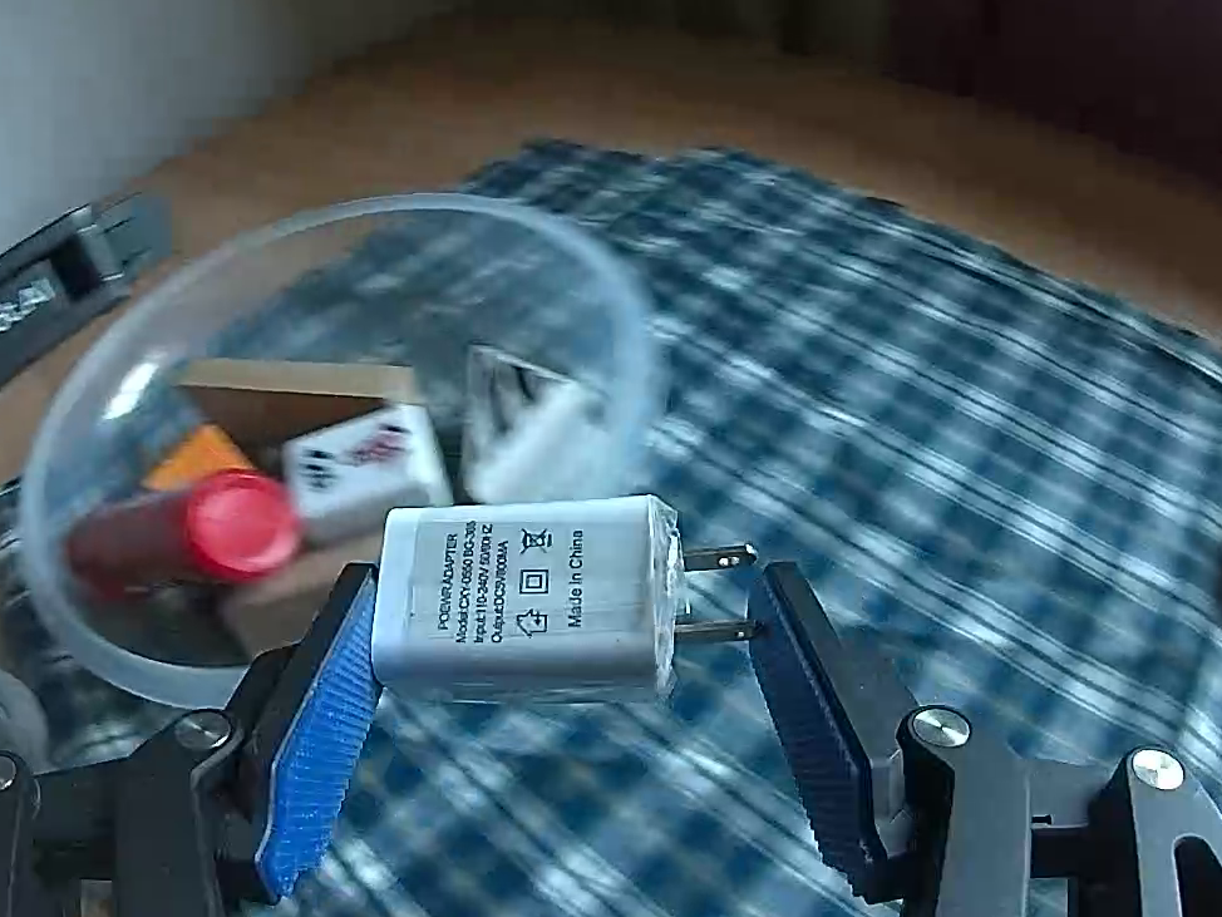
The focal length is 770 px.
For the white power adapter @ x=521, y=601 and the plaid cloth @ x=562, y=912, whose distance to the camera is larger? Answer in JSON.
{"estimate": "plaid cloth"}

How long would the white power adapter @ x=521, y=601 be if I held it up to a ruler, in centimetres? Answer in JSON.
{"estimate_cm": 4.5}

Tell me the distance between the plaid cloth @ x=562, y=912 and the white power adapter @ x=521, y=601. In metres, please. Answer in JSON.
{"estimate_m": 0.097}

